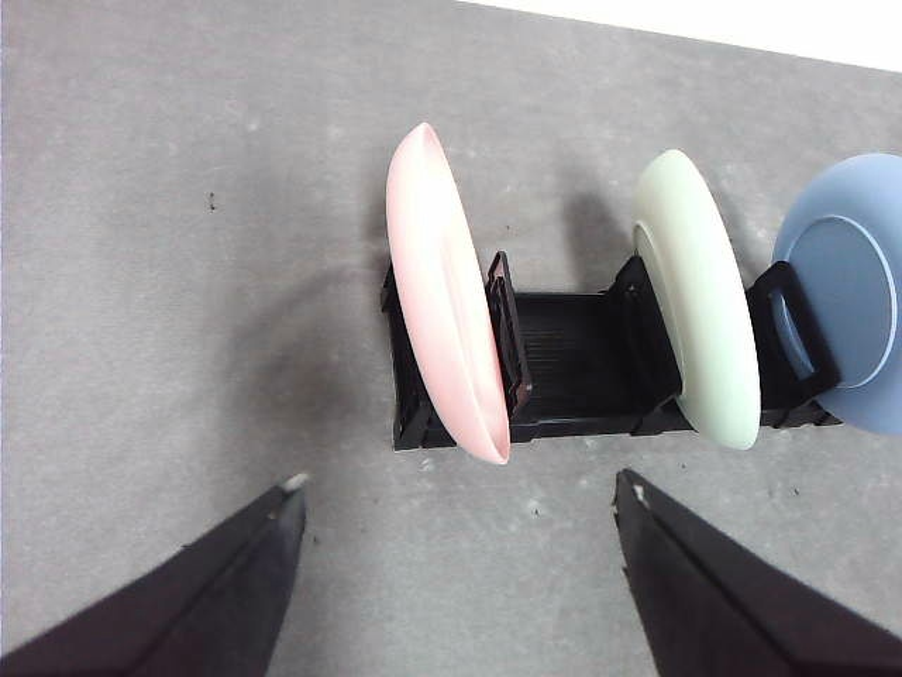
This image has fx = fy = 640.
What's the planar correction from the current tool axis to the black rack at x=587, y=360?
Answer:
right: 9.5 centimeters, down: 11.6 centimeters
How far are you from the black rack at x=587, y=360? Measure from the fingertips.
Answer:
approximately 38.2 centimeters
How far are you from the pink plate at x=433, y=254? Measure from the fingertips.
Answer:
approximately 17.9 centimeters
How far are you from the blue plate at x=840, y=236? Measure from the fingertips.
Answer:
approximately 42.2 centimeters
